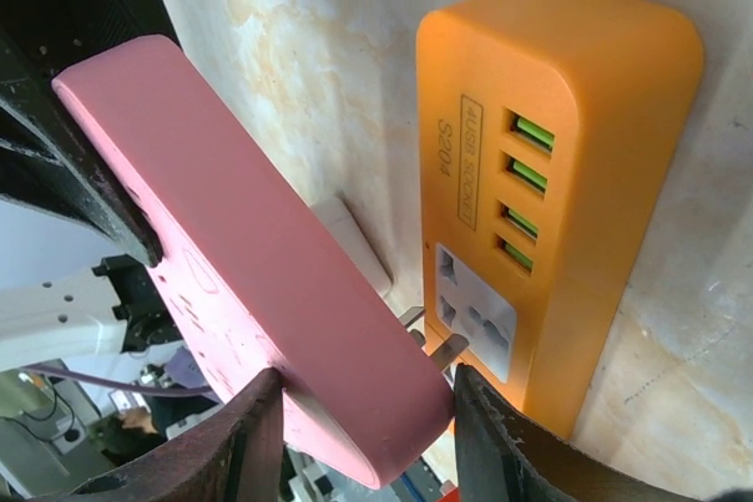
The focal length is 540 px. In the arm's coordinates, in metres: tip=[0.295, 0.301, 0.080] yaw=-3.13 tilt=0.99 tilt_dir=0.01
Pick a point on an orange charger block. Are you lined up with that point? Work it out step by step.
Orange charger block: pixel (556, 77)
Where the gripper would land if lowered vertically: (464, 323)
Error right in the picture ≈ 0.013 m
Error up in the picture ≈ 0.083 m
Picture right, in the arm's axes = (cos(yaw), sin(yaw)) = (cos(-3.13), sin(-3.13)) = (-1.000, -0.012)
Picture up, in the arm's axes = (-sin(yaw), cos(yaw)) = (0.012, -1.000)
Move = error right · picture right + error up · picture up = 0.013 · (-1.000, -0.012) + 0.083 · (0.012, -1.000) = (-0.012, -0.083) m
Target = tip + move = (0.295, 0.301) + (-0.012, -0.083) = (0.283, 0.218) m
Distance to move = √((-0.012)² + (-0.083)²) = 0.084 m
Lined up (within 0.02 m)? 0.084 ≥ 0.02, so no
